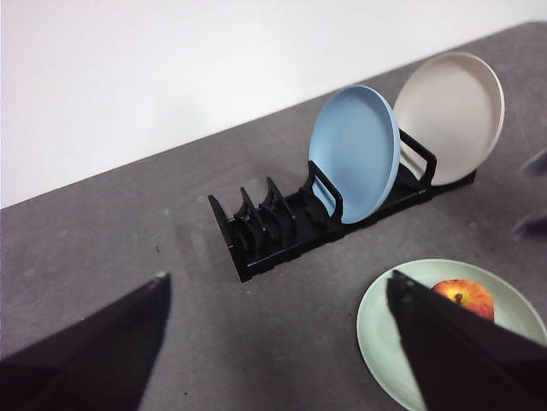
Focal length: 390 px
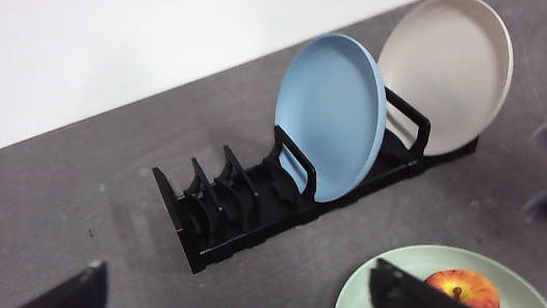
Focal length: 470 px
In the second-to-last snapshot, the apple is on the right.
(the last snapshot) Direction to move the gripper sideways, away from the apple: left.
